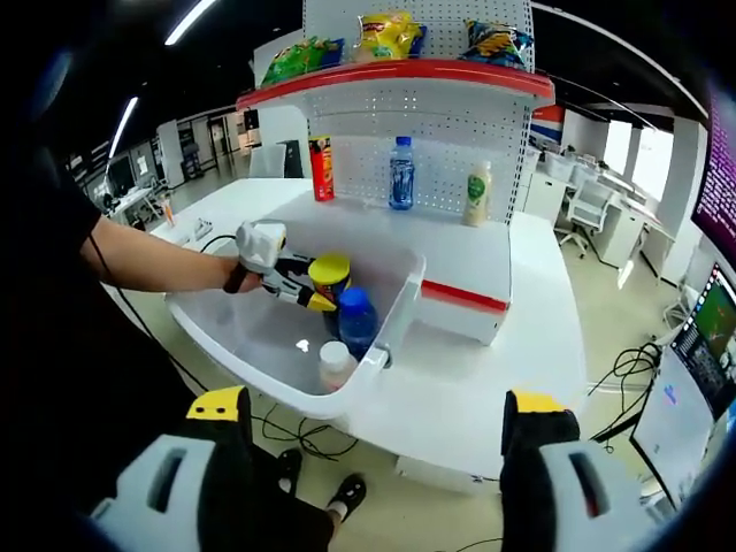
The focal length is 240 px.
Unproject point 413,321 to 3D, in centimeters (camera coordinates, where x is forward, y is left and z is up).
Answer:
(57.0, -8.3, -10.7)

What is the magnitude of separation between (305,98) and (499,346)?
93.9 centimetres

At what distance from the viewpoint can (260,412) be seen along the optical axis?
104.2 centimetres

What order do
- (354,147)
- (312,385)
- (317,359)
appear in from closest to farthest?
(312,385)
(317,359)
(354,147)

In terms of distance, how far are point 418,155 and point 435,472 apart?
79.4cm

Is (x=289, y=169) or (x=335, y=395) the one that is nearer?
(x=335, y=395)

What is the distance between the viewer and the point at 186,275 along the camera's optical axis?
31.3cm

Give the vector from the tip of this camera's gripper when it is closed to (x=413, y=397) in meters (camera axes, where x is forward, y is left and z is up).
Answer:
(0.296, -0.056, -0.178)

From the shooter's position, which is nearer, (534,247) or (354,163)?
(354,163)

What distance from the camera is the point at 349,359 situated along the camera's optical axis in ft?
1.011

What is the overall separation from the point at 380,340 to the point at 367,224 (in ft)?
1.331

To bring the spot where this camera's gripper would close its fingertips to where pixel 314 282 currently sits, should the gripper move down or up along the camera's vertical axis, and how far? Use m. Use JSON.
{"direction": "up", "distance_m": 0.046}

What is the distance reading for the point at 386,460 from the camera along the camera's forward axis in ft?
2.867

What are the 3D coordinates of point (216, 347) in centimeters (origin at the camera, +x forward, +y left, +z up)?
(24.4, 20.1, -8.9)

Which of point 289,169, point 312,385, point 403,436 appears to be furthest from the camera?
point 289,169

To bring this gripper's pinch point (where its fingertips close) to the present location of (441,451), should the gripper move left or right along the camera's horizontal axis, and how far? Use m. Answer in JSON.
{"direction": "right", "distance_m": 0.098}

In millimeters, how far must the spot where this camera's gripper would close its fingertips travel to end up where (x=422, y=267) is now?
249

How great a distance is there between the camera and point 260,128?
9.336ft

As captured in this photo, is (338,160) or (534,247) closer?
(338,160)

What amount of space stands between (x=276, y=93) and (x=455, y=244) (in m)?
0.532

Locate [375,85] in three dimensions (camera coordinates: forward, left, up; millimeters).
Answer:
(542, 9, 552)

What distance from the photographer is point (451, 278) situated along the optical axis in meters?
0.437

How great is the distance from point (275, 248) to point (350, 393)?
242 millimetres

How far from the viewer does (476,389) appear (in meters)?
0.423

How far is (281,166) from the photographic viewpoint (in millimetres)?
1667

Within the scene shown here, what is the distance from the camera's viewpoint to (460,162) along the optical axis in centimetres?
59.4

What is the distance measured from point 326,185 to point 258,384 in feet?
2.088
